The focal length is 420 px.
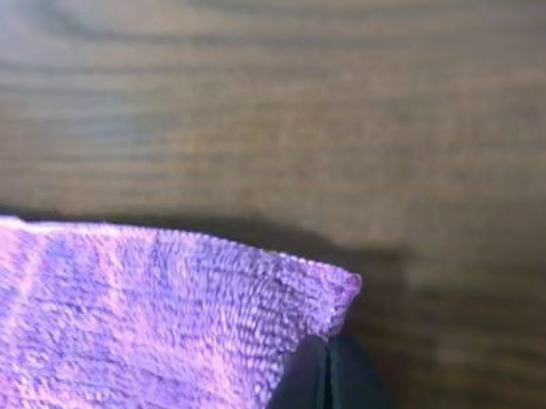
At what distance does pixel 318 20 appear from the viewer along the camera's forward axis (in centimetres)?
14.5

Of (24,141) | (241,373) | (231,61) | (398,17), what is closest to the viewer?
(241,373)

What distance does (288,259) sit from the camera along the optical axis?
0.365ft

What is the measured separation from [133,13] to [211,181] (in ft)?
0.326

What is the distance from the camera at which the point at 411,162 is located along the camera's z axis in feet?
0.373

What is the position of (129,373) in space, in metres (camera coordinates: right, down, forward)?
(-0.041, 0.049, 0.126)

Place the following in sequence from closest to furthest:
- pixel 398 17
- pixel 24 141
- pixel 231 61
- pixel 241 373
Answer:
pixel 241 373 → pixel 398 17 → pixel 231 61 → pixel 24 141

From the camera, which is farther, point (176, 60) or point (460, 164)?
point (176, 60)

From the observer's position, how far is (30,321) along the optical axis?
14.9cm

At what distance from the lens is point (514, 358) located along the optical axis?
0.290 feet

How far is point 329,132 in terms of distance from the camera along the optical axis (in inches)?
5.08

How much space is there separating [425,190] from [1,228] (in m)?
0.159

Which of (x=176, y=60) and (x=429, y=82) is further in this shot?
(x=176, y=60)

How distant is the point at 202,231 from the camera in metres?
0.139

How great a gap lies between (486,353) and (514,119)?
0.060 meters

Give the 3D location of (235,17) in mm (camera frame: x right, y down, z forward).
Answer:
(-14, -71, 164)

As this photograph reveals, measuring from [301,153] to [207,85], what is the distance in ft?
0.167

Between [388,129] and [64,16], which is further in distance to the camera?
[64,16]

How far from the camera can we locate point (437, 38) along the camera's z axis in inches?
4.79

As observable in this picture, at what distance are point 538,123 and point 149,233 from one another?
11.6 centimetres

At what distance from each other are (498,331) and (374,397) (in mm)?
46

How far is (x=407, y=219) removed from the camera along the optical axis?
10.9cm

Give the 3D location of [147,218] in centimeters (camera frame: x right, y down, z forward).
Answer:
(-4.3, 0.5, 15.2)
